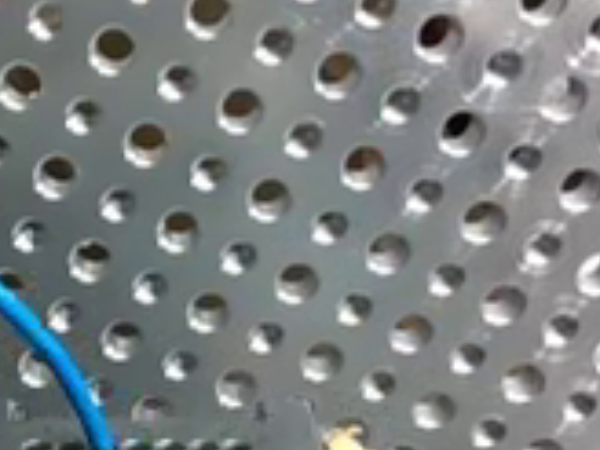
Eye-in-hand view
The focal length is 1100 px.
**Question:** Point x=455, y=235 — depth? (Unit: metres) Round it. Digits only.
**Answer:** 0.24

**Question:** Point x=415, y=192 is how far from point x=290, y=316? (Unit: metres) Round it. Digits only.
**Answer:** 0.04

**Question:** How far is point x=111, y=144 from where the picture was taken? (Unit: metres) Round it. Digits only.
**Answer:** 0.22

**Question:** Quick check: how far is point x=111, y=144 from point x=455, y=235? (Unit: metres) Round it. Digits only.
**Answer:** 0.07

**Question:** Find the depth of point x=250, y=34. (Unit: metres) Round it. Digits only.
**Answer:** 0.22

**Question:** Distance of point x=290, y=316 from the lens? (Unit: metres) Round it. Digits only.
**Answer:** 0.24

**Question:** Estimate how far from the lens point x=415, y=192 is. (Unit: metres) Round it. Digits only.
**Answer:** 0.24

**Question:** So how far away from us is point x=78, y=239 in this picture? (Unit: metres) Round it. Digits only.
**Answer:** 0.23

